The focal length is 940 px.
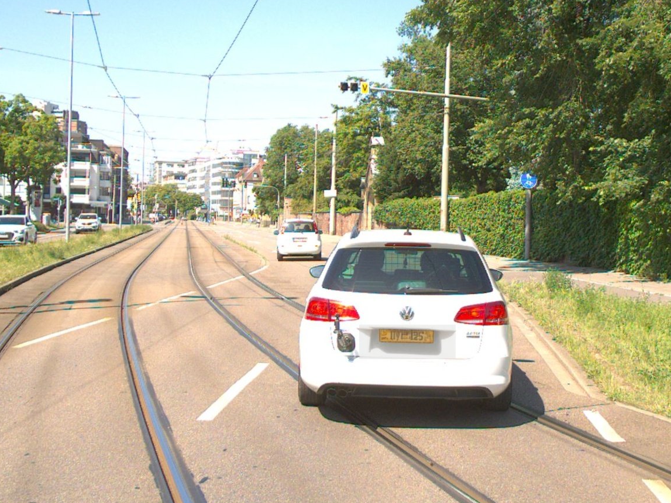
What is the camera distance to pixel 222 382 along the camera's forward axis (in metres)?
9.33

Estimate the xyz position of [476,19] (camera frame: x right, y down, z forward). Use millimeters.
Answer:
(3556, -5579, 23506)

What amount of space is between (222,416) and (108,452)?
145 centimetres

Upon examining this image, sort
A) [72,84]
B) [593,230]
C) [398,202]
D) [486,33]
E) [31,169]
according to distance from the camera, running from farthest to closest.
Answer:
[31,169]
[398,202]
[72,84]
[593,230]
[486,33]

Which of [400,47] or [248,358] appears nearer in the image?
[248,358]

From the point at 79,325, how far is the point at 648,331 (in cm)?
803

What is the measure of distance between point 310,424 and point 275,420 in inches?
16.5

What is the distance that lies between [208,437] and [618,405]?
3.66 m

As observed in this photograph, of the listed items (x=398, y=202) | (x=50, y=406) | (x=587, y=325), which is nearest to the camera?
(x=50, y=406)

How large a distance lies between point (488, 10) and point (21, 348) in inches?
634

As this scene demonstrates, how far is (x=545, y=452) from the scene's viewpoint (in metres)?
6.58

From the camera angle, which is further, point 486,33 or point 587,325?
point 486,33

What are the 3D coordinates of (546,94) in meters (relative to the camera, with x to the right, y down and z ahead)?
(6.03, -4.27, 26.55)

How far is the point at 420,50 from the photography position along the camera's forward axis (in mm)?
70583

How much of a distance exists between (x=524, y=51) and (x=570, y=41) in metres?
1.67

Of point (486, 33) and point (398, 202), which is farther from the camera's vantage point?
point (398, 202)

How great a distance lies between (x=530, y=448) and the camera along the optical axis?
21.7 ft

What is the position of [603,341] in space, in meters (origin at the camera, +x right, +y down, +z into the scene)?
(3.37, 1.09, 11.78)

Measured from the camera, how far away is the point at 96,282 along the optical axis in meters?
23.2

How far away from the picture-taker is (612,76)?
20.9m

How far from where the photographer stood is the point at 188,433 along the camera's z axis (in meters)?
7.20

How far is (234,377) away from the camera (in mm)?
9548

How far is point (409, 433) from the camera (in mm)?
7049
